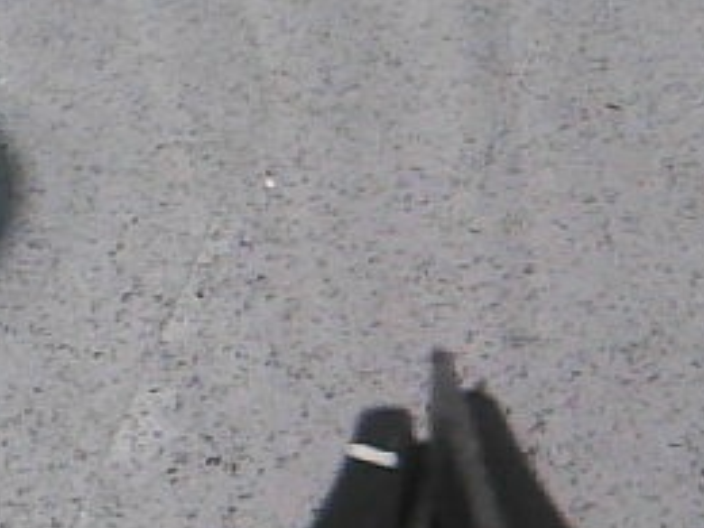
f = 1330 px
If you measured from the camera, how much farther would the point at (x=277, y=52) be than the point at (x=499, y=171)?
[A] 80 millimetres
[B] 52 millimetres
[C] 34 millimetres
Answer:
A
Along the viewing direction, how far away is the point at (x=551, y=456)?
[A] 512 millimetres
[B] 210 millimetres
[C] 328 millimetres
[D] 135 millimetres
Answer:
C
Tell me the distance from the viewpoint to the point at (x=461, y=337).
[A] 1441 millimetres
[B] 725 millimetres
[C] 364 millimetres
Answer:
C
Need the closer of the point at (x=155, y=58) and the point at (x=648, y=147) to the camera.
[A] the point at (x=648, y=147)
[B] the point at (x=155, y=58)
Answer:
A
